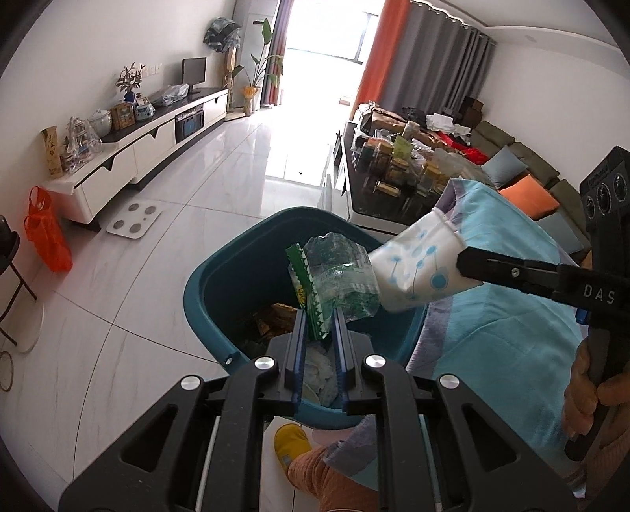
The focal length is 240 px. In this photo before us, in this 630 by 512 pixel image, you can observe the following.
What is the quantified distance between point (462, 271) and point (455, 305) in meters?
0.07

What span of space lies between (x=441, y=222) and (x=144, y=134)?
1.64m

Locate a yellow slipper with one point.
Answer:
[291, 441]

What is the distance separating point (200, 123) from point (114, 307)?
1.72m

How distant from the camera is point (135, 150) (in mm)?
1025

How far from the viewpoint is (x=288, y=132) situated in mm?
2419

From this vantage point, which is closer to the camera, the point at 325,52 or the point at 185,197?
the point at 185,197

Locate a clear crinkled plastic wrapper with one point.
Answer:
(338, 281)

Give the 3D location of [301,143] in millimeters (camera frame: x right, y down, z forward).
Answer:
(-155, -1074, 2214)

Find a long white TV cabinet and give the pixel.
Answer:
(149, 146)

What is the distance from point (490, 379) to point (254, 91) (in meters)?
3.33

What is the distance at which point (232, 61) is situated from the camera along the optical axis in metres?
2.05

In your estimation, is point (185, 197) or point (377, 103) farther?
point (377, 103)

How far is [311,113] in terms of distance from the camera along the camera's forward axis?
3.17 m

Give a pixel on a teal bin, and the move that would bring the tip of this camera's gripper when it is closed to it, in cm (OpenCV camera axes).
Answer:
[220,291], offset (-10.4, 0.7, 11.5)

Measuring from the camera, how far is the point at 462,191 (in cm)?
39.9

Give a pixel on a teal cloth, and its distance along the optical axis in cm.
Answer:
(508, 326), 15.2 cm

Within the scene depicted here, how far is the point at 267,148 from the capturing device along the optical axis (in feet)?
6.47

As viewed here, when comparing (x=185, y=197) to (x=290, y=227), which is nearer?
(x=290, y=227)

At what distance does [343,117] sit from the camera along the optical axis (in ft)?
10.64

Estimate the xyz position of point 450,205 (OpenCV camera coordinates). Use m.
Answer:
(0.285, -0.100, 0.452)

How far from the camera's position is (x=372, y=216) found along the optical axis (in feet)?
2.77
